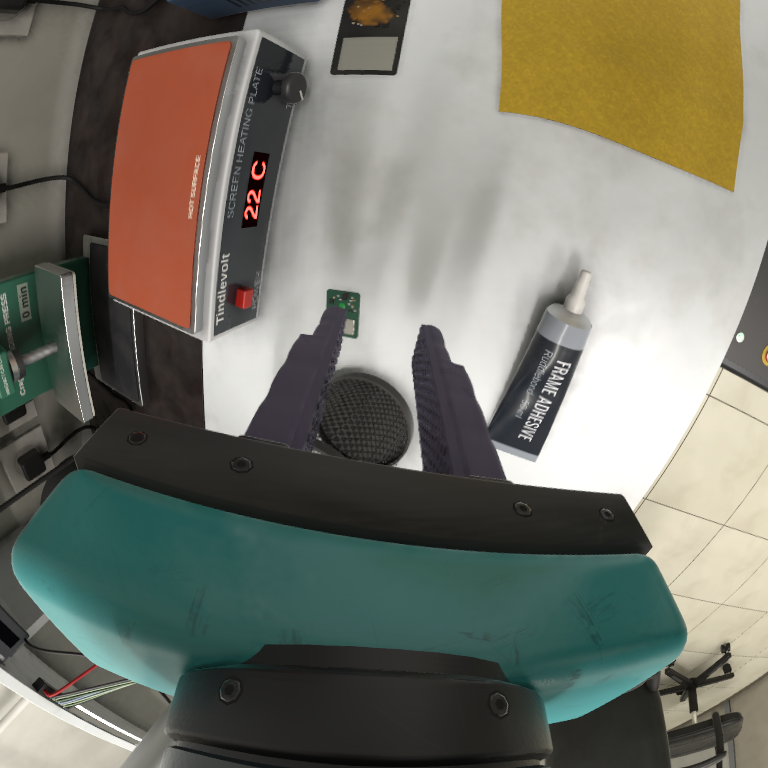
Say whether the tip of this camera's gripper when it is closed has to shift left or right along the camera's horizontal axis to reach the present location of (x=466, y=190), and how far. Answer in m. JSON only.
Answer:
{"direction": "right", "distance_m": 0.052}

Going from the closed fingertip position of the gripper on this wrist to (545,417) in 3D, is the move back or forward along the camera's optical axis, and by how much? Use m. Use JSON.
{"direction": "forward", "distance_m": 0.035}

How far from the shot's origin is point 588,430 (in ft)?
0.801

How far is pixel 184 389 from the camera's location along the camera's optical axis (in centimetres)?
36.9

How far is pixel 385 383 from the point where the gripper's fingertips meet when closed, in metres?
0.077

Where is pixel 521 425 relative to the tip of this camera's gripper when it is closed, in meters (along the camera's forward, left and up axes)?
(0.046, -0.096, -0.054)

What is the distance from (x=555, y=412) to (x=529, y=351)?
0.048 metres

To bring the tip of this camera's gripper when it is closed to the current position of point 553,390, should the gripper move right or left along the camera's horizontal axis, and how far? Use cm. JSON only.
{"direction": "right", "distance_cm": 10.9}

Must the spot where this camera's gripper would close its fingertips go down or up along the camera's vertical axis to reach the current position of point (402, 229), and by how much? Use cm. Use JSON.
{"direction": "up", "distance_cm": 7.4}

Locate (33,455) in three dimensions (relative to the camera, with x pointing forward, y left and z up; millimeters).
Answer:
(377, 490, -100)

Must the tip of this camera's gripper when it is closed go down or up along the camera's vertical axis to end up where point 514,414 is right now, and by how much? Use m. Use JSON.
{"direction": "down", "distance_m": 0.046}

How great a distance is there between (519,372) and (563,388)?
0.031 metres

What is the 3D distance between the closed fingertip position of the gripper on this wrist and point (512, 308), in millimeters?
89

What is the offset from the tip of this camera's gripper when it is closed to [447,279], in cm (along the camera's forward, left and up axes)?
(3.2, -4.3, 4.1)

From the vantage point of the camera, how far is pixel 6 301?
246 millimetres

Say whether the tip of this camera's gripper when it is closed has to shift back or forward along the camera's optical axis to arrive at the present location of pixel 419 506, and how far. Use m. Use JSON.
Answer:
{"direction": "back", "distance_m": 0.135}

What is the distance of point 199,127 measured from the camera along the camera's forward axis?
0.175 metres

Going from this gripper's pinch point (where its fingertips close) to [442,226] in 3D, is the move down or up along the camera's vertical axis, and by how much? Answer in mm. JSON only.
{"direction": "up", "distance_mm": 73}

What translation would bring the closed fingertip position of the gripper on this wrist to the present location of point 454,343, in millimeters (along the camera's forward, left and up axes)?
(47, -49, 1)

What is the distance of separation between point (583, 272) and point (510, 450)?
0.137 meters
